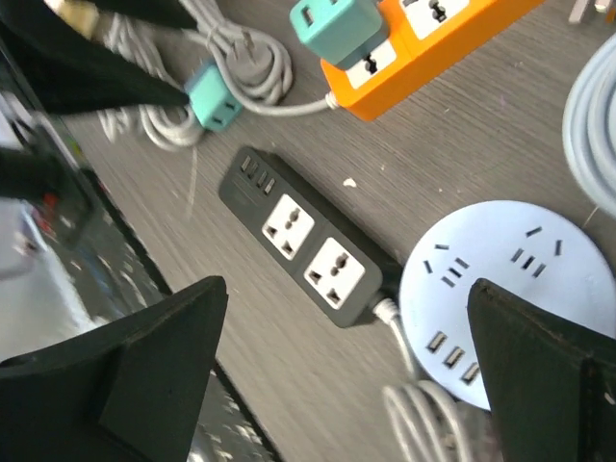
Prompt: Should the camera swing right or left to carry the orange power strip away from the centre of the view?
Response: Left.

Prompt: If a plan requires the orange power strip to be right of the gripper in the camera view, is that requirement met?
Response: Yes.

